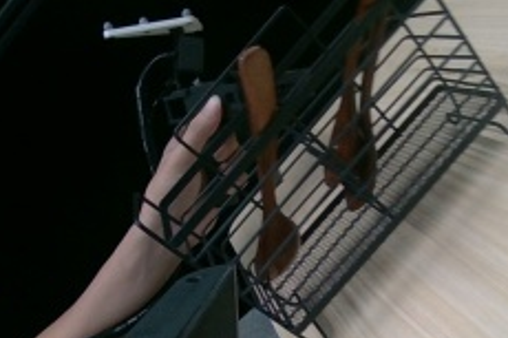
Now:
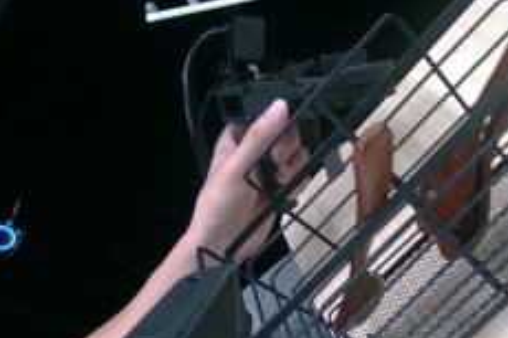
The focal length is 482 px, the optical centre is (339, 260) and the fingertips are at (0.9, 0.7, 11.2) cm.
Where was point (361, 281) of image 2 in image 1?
[273, 222]
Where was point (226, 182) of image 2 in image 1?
[171, 170]
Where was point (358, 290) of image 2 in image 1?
[272, 230]
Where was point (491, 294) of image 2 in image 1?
[376, 218]
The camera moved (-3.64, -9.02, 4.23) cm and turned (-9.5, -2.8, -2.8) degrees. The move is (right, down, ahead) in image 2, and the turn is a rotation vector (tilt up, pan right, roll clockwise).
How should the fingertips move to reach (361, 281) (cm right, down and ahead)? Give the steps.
In image 1: (273, 222)
Lens distortion: small
With the camera's turn undone = (273, 222) rotated by (9.5, 2.8, 2.8) degrees = (299, 137)
Shift in y = 137 - 281 = -144 px
Pixels from centre = 137 - 260 = -123 px
Depth = (focal length · move down - pixels from centre · move ahead) / shift = (482 · (-9.02) - (-123) · 4.23) / (-144) = (-4347.64 - (-520.29)) / (-144) = -3827.35 / (-144) = 26.6 cm
Right of the camera = (x - centre x) · depth / focal length = (361 - 339) · 26.6 / 482 = 1.2 cm
Down from the camera = (y - centre y) · depth / focal length = (281 - 260) · 26.6 / 482 = 1.2 cm
Offset = (right, down, depth) - fingertips = (1.2, 1.2, 26.6) - (0.9, 0.7, 11.2) = (0.3, 0.5, 15.4) cm
Between the fingers? no
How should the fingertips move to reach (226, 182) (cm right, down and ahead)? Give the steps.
In image 1: (171, 170)
Lens distortion: small
With the camera's turn undone = (171, 170) rotated by (9.5, 2.8, 2.8) degrees = (196, 78)
Shift in y = 78 - 182 = -104 px
Pixels from centre = 78 - 260 = -182 px
Depth = (focal length · move down - pixels from centre · move ahead) / shift = (482 · (-9.02) - (-182) · 4.23) / (-104) = (-4347.64 - (-769.86)) / (-104) = -3577.78 / (-104) = 34.4 cm
Right of the camera = (x - centre x) · depth / focal length = (226 - 339) · 34.4 / 482 = -8.1 cm
Down from the camera = (y - centre y) · depth / focal length = (182 - 260) · 34.4 / 482 = -5.6 cm
Offset = (right, down, depth) - fingertips = (-8.1, -5.6, 34.4) - (0.9, 0.7, 11.2) = (-9.0, -6.3, 23.2) cm
Between the fingers? no
